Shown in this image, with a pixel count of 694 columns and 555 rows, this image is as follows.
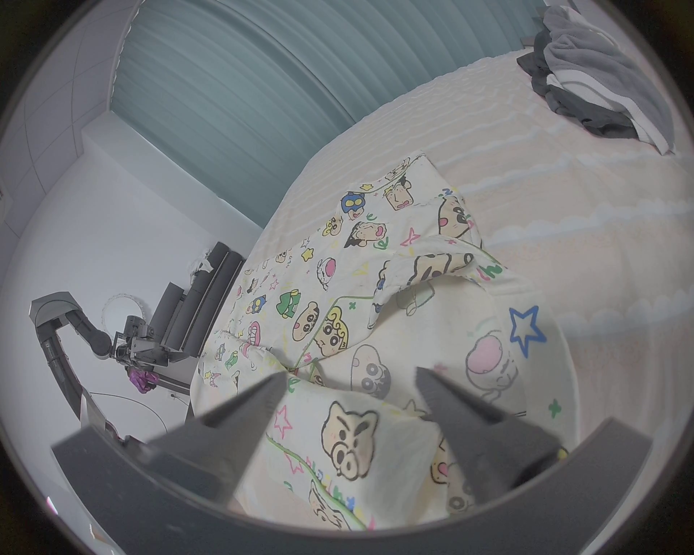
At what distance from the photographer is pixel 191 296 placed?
1491mm

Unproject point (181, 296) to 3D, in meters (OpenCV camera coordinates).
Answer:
(-1.657, 0.185, 1.494)

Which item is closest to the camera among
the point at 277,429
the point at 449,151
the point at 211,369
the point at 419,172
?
the point at 277,429

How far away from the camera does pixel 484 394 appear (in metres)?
0.082

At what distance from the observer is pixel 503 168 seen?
14.7 cm

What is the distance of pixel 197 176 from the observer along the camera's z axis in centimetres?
152.5

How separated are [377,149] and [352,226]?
0.297m

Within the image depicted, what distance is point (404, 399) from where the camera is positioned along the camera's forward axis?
10.8 centimetres

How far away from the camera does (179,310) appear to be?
1.439 meters

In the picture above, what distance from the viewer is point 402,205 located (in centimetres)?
20.3

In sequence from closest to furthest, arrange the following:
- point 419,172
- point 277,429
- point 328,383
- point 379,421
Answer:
point 379,421
point 277,429
point 328,383
point 419,172

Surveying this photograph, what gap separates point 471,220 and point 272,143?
1726mm

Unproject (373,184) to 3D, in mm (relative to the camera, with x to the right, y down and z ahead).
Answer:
(47, -159, 299)

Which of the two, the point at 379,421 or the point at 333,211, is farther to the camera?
the point at 333,211

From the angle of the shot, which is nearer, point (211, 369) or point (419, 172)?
point (419, 172)

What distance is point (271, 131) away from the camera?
1.193 meters

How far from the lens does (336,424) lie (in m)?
0.093

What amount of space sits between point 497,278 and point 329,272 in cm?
19.5

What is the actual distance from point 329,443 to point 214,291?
2049 mm

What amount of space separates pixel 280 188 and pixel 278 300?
178.5 centimetres

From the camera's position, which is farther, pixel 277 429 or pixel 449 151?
pixel 449 151

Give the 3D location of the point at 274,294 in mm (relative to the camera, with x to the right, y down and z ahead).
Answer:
(-122, 29, 305)

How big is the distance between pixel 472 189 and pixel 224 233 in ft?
7.457
